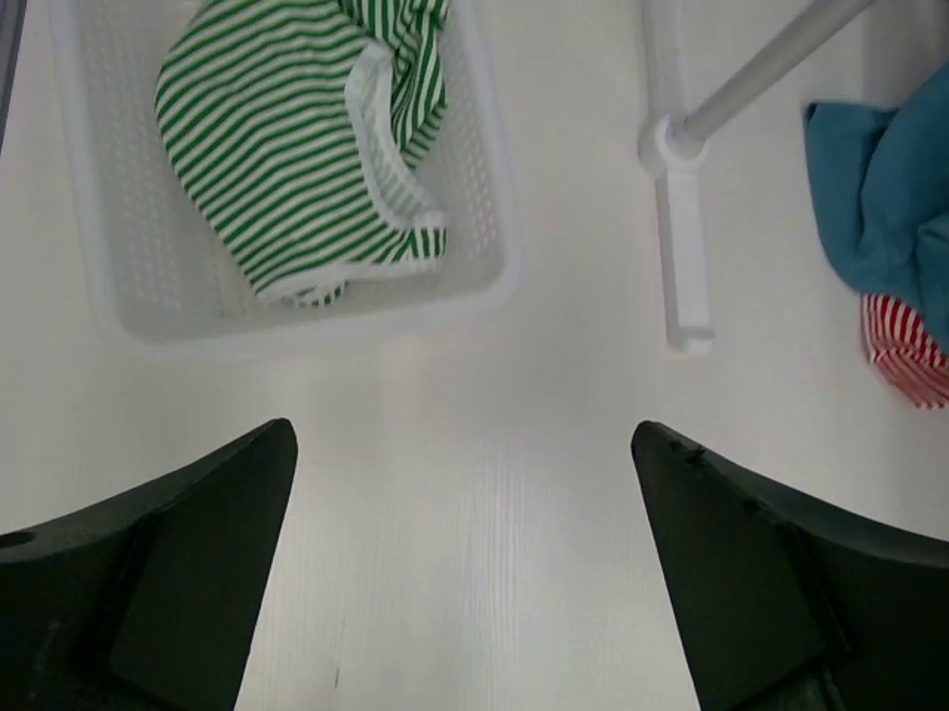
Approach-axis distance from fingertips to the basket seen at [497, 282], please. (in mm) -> 199 mm.
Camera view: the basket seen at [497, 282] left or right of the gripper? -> Right.
